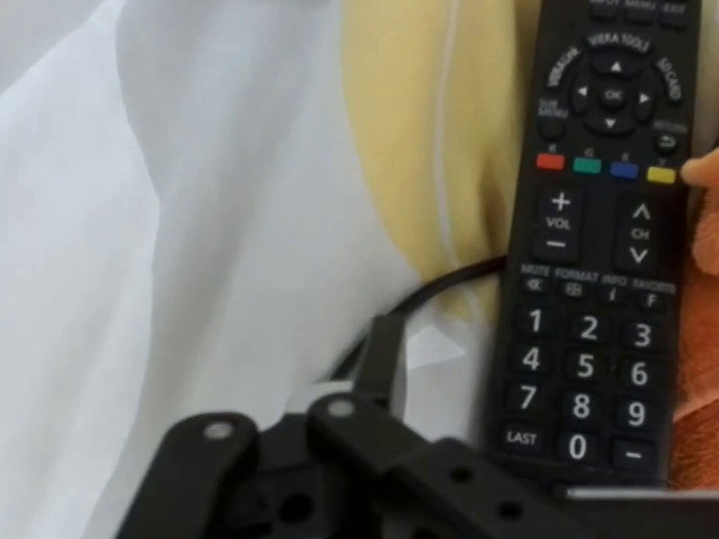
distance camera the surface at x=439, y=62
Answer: Roughly 7.9 in from the viewpoint.
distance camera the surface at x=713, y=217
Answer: Roughly 6.3 in from the viewpoint.
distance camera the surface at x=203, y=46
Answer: Roughly 8.9 in from the viewpoint.
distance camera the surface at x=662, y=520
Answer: Roughly 3.4 in from the viewpoint.
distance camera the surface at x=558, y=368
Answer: Roughly 6.9 in from the viewpoint.
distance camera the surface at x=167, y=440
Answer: Roughly 4.3 in from the viewpoint.
